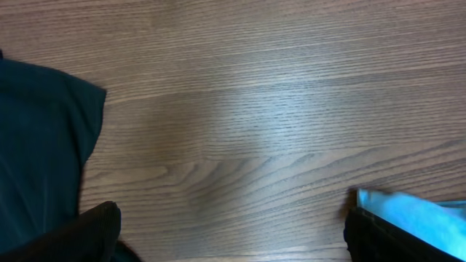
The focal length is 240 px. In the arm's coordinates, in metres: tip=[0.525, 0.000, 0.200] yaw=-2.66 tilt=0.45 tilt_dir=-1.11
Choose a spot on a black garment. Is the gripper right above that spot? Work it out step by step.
Black garment: pixel (51, 102)
Where the gripper would land: (231, 157)
Gap right in the image ≈ -0.219 m
Gap up in the image ≈ 0.065 m
Image right, in the arm's axes = (cos(yaw), sin(yaw)) = (cos(-2.66), sin(-2.66)) = (-0.886, -0.463)
Image up, in the arm's axes = (-sin(yaw), cos(yaw)) = (0.463, -0.886)
Move = gap right · image right + gap up · image up = -0.219 · (-0.886, -0.463) + 0.065 · (0.463, -0.886) = (0.224, 0.044) m
Goal = tip + move = (0.525, 0.000) + (0.224, 0.044) = (0.749, 0.044) m
Distance to move = √(0.224² + 0.044²) = 0.228 m
Lined up (within 0.02 m)? 0.228 ≥ 0.02, so no
